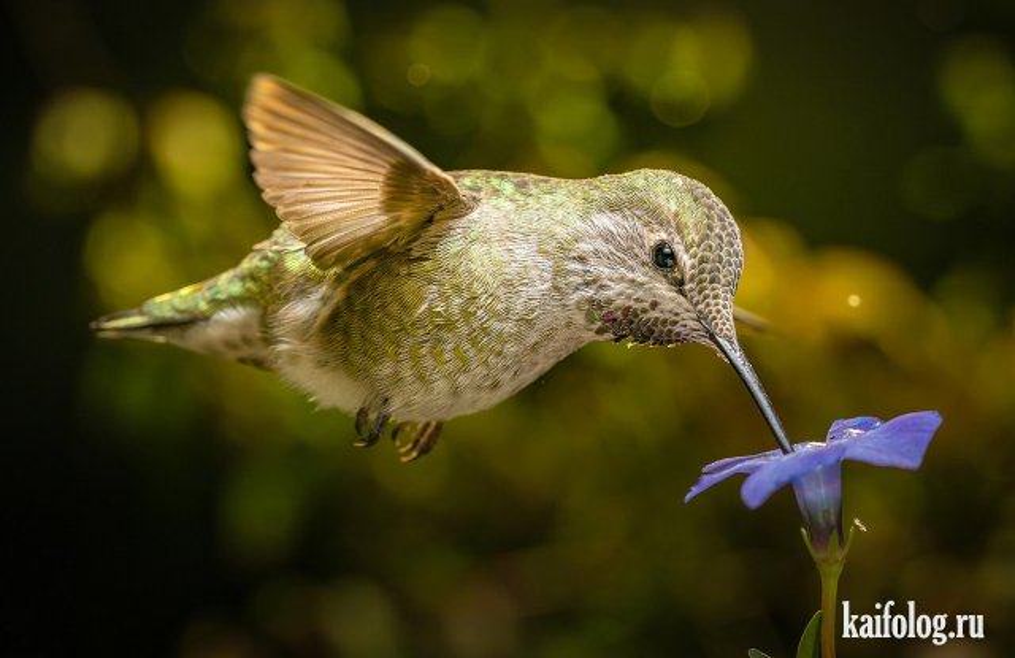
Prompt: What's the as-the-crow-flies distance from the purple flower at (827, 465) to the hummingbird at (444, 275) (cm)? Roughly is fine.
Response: About 8 centimetres.

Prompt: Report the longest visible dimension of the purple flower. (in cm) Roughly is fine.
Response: It's about 3 centimetres long.

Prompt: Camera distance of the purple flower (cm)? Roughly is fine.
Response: Looks like 24 centimetres.

